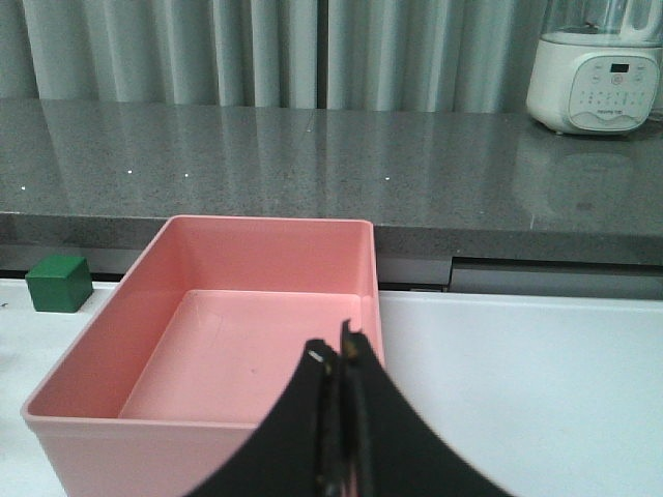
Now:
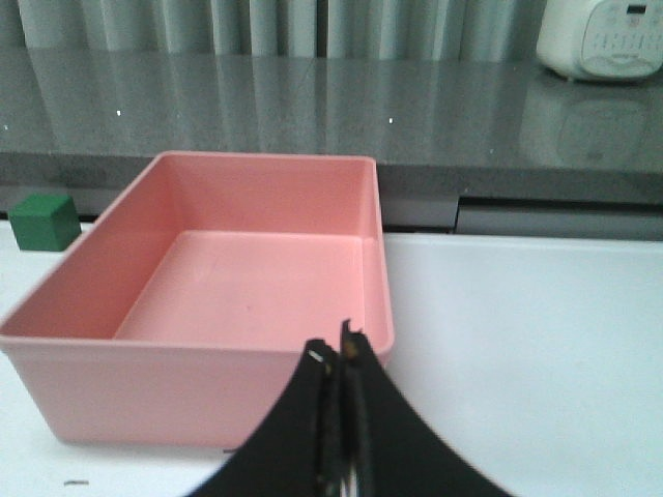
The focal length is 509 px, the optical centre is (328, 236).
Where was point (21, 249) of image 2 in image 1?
[36, 309]
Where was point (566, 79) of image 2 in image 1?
[555, 132]
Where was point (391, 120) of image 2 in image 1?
[387, 178]
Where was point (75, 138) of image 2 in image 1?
[89, 200]
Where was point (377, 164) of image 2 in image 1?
[374, 225]
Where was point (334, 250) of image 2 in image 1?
[334, 307]
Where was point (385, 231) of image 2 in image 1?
[382, 289]
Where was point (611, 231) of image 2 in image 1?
[598, 288]
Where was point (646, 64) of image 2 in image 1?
[631, 119]
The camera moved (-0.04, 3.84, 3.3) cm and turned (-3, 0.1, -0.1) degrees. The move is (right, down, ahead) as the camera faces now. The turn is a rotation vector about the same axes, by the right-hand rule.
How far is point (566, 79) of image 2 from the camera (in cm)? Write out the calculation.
Match in image 1: (555, 132)
Lens distortion: small
With the camera's turn undone = (555, 132) rotated by (3, -0.1, 0.1) degrees = (557, 104)
Disparity in y = 104 - 79 = 25 px
Pixels from centre = 104 - 236 = -132 px
Depth = (focal length * move down - pixels from centre * move ahead) / disparity = (509 * 3.84 - (-132) * 3.3) / 25 = (1954.56 - (-435.6)) / 25 = 2390.16 / 25 = 95.6 cm
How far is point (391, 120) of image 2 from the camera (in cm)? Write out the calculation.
Match in image 1: (387, 178)
Lens distortion: small
With the camera's turn undone = (387, 178) rotated by (3, -0.1, 0.1) degrees = (387, 151)
Disparity in y = 151 - 120 = 31 px
Pixels from centre = 151 - 236 = -85 px
Depth = (focal length * move down - pixels from centre * move ahead) / disparity = (509 * 3.84 - (-85) * 3.3) / 31 = (1954.56 - (-280.5)) / 31 = 2235.06 / 31 = 72.1 cm
